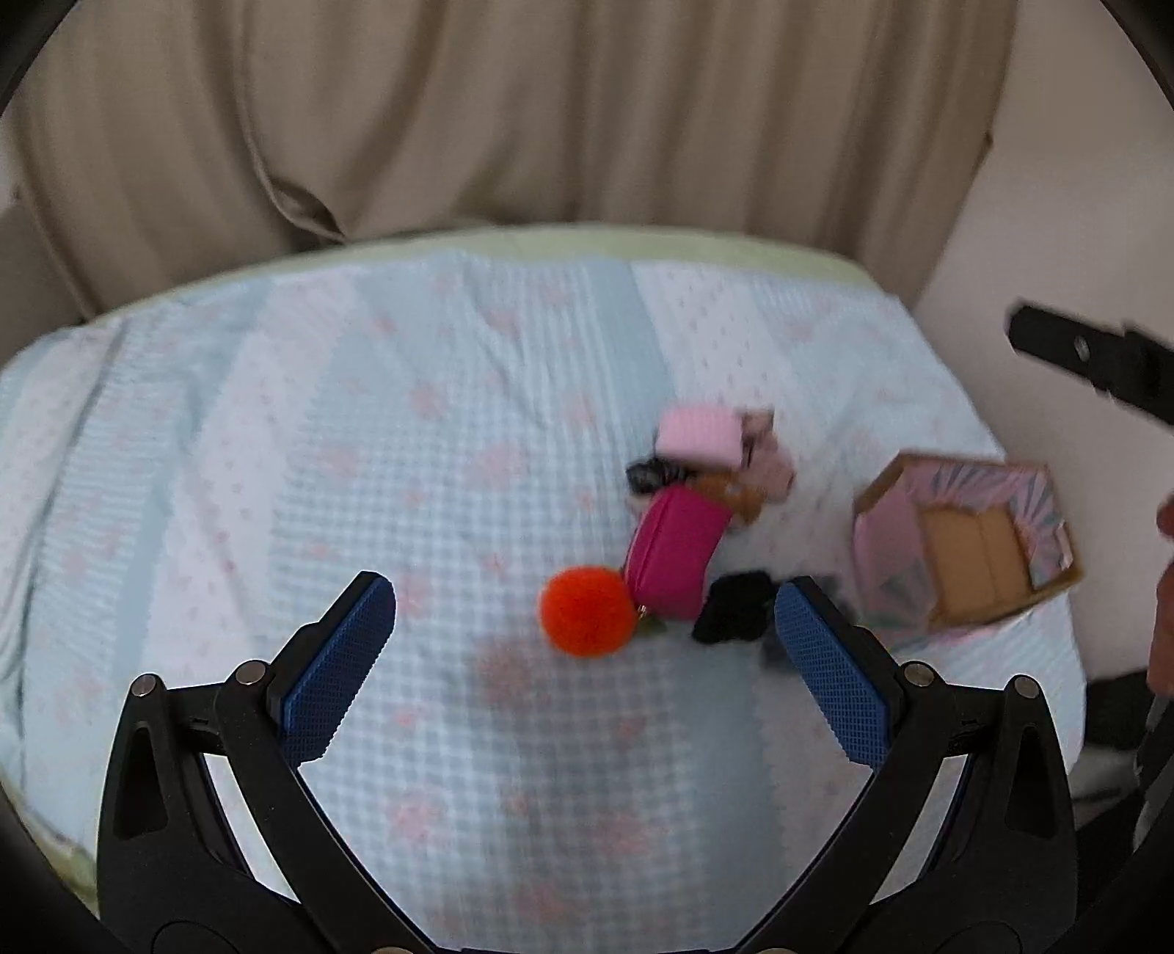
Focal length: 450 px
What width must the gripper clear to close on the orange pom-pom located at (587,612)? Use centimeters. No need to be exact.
Just about 7 cm.
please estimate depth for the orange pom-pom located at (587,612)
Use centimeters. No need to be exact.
The depth is 31 cm.
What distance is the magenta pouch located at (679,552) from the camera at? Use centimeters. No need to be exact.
It's roughly 33 cm from the lens.
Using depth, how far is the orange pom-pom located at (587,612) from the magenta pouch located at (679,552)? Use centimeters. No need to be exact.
I'd say 8 cm.
